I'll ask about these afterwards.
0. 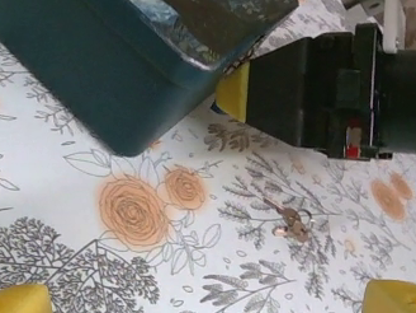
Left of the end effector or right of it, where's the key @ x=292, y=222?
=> right
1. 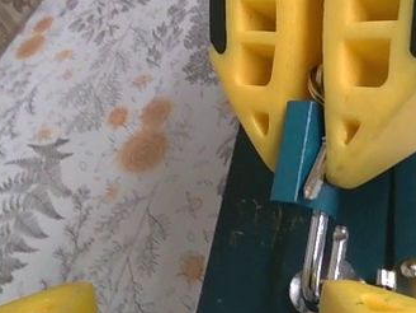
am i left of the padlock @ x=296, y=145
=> yes
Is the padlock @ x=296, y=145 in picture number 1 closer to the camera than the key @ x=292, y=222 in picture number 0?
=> yes
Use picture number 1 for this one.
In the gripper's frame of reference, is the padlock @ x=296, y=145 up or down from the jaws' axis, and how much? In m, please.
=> up: 0.017 m
